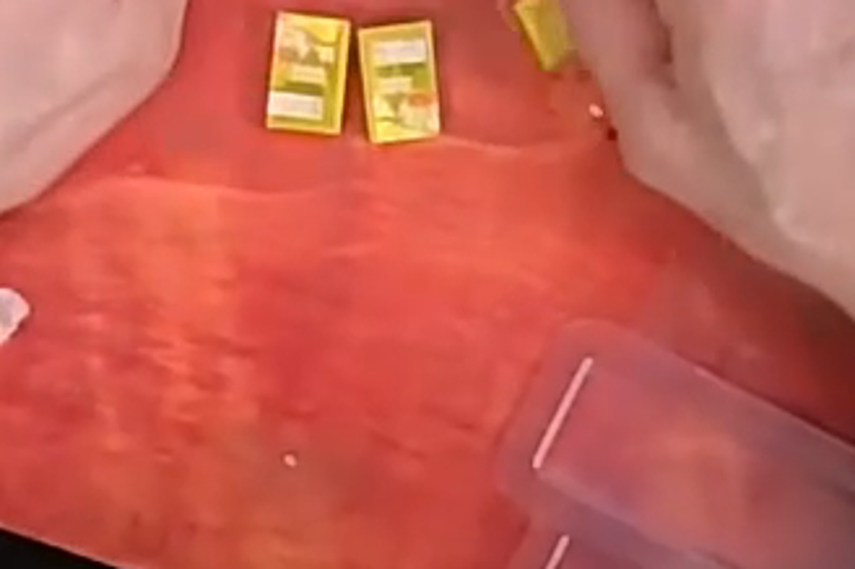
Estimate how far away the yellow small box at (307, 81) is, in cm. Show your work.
Opposite edges: (313, 14), (302, 135)
Physical span ~ 2.7 cm
Span in the image = sqrt((313 - 302)**2 + (135 - 14)**2) = 121 px
Focal length ~ 1510 px
Distance from the camera = focal length * physical span / span in the image = 1510 * 2.7 / 121 = 33.7 cm
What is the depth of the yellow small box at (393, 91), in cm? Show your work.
Opposite edges: (393, 23), (405, 144)
Physical span ~ 2.8 cm
Span in the image = sqrt((405 - 393)**2 + (144 - 23)**2) = 122 px
Distance from the camera = focal length * physical span / span in the image = 1510 * 2.8 / 122 = 34.7 cm
